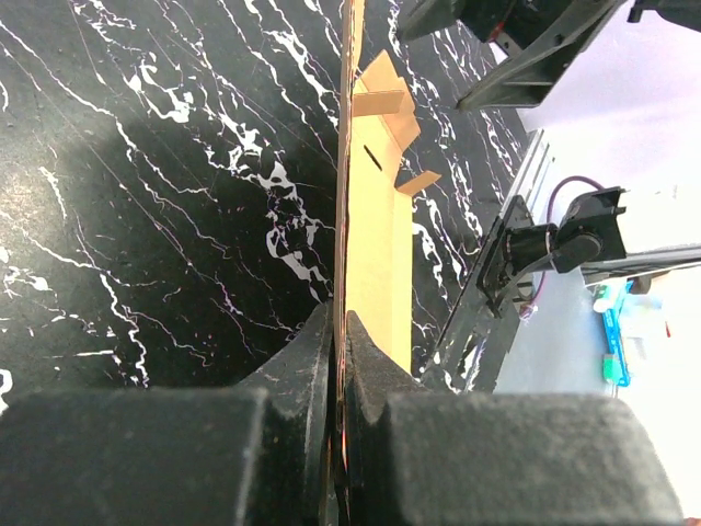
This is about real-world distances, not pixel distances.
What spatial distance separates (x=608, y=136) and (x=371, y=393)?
80.5cm

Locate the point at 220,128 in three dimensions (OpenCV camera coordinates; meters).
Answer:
(-0.085, -0.095, 0.297)

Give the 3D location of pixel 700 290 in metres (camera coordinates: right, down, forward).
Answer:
(0.721, 0.051, 0.855)

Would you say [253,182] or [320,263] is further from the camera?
[320,263]

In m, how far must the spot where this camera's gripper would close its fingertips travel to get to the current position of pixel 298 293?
0.183

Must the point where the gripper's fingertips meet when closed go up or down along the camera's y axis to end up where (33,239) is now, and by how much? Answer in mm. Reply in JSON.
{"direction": "up", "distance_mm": 32}

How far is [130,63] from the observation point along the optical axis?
0.846ft

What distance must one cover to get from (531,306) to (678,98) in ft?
1.228

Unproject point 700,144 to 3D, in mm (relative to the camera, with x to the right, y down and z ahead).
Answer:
(547, -186, 648)

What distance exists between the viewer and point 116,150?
24.6 cm

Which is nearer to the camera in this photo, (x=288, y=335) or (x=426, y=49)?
(x=288, y=335)

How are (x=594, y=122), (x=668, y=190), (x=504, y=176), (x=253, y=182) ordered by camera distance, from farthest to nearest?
(x=594, y=122) > (x=504, y=176) > (x=668, y=190) > (x=253, y=182)

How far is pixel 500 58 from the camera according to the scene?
0.671 meters

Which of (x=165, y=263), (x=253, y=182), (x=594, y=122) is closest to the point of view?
(x=165, y=263)

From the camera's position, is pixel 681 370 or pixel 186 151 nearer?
pixel 186 151

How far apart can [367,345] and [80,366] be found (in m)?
0.185

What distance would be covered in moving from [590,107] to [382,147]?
0.501m

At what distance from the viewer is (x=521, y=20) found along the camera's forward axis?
0.357 meters

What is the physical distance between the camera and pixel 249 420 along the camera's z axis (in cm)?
3.4

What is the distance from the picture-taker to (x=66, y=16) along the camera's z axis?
0.236 m

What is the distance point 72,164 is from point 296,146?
0.538 ft

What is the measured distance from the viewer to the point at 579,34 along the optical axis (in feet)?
1.027

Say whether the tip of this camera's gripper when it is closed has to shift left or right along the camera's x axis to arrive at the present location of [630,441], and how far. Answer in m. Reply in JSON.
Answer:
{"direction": "right", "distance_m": 0.023}

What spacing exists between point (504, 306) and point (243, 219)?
15.57 inches

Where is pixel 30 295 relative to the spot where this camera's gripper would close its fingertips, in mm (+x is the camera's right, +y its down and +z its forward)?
(-152, -4, 60)

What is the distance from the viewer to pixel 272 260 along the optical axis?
1.032 ft

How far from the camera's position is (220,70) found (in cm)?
30.3
